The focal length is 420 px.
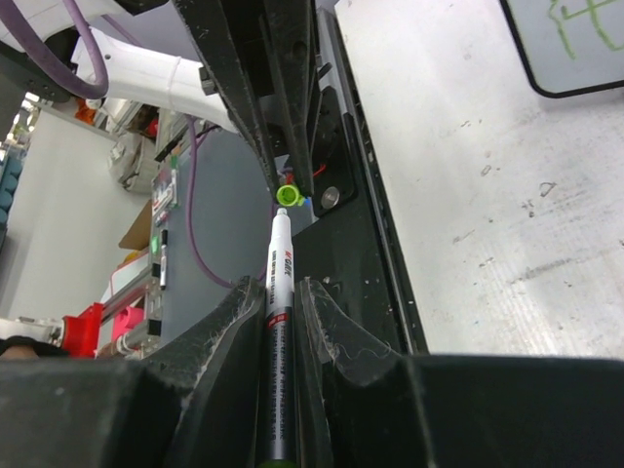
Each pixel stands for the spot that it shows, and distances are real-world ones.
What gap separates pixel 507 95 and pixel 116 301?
2.892 feet

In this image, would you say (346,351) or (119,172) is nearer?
(346,351)

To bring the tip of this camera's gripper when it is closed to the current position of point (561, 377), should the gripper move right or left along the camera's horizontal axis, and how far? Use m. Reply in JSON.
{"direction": "right", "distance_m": 0.030}

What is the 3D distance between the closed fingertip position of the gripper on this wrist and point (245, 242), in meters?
0.530

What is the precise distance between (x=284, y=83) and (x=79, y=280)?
8.100ft

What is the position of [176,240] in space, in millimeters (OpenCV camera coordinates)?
(-278, 13, 854)

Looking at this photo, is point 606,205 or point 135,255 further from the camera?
point 135,255

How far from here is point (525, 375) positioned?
0.032 meters

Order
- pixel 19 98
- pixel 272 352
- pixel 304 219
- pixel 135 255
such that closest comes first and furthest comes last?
pixel 272 352, pixel 304 219, pixel 19 98, pixel 135 255

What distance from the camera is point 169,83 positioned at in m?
0.463

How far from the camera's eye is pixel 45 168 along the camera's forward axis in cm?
242.1

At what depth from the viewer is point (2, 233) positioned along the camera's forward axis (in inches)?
79.54

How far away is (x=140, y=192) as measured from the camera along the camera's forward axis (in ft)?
8.995

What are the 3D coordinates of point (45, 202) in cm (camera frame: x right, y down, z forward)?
(-153.8, -18.3, 233.7)

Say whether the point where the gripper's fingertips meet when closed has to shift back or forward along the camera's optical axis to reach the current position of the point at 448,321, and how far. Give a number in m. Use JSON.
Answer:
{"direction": "forward", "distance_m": 0.245}

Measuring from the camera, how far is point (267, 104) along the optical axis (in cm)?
23.3

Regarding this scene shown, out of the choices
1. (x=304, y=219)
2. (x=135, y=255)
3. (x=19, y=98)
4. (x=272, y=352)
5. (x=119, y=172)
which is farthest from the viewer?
(x=119, y=172)

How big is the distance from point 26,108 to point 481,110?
2979mm

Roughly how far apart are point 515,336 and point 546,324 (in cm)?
2.6

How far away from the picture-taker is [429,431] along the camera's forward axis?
2.9cm

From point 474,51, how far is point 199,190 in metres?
0.568

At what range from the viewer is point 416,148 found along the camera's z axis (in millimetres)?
482

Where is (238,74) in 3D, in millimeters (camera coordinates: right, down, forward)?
(-38, -82, 215)

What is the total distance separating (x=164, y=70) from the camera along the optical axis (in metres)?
0.461

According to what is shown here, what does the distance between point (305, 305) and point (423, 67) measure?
0.473 metres

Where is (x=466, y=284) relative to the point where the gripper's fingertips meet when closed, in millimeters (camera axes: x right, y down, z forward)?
(151, 28, 243)

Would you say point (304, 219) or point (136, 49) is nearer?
point (136, 49)
